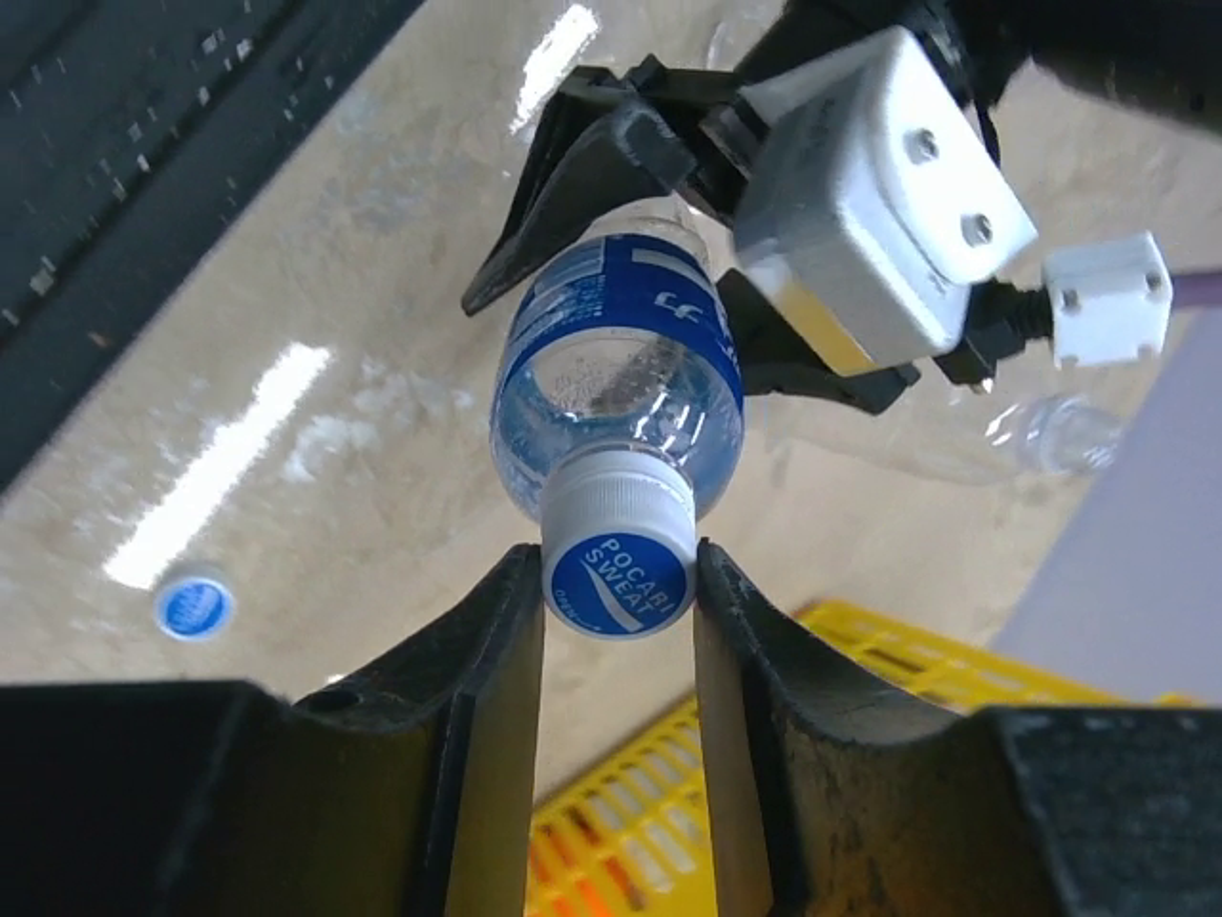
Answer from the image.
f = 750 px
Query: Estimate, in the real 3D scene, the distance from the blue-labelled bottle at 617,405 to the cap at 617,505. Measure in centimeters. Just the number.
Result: 3.6
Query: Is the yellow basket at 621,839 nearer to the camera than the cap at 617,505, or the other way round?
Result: cap
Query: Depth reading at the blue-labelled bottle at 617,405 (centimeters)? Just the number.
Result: 16.2
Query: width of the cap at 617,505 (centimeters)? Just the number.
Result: 2.7
